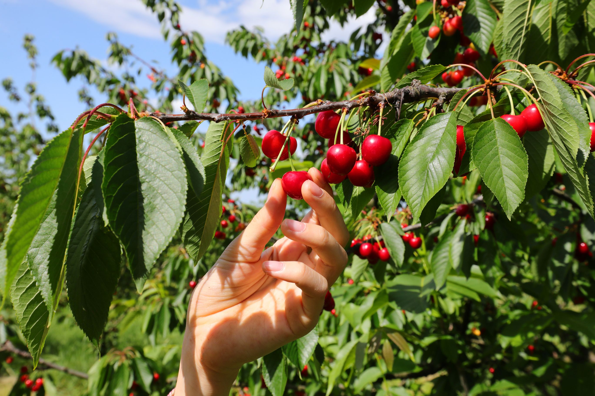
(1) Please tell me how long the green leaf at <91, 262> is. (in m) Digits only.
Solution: 0.106
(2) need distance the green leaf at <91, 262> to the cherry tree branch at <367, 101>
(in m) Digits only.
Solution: 0.228
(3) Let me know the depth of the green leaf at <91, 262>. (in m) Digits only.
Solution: 0.249
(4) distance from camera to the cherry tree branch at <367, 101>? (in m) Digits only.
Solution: 0.333
